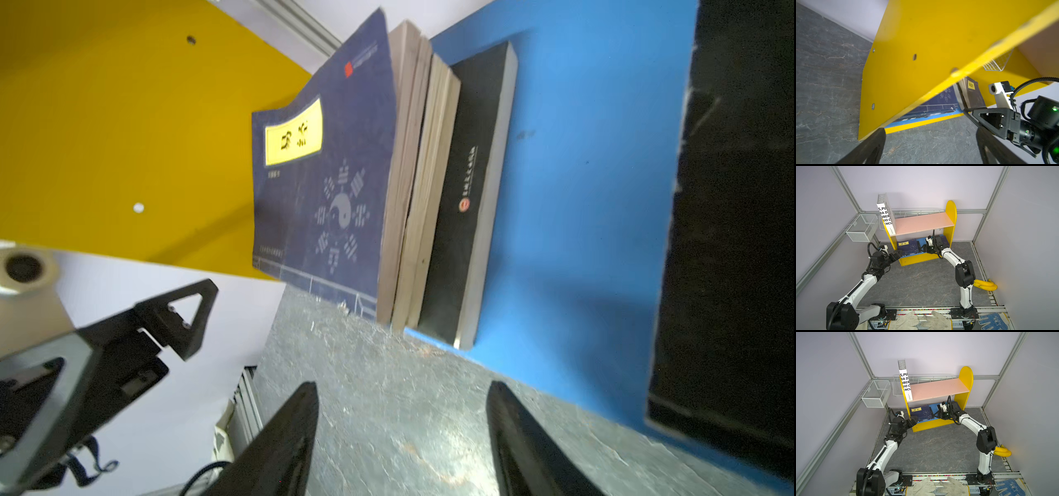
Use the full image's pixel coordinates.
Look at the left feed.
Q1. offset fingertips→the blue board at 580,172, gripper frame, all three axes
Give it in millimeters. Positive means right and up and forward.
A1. [78, 58, 55]

